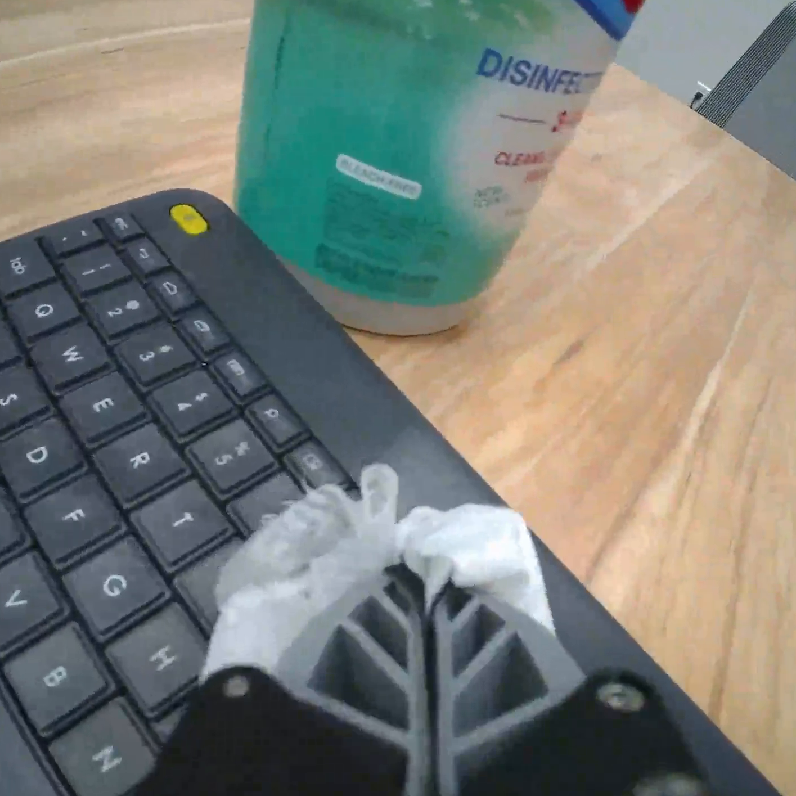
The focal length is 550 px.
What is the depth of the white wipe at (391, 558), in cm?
11.6
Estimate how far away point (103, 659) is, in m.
0.095
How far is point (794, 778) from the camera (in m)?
0.143
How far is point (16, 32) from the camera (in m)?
0.247
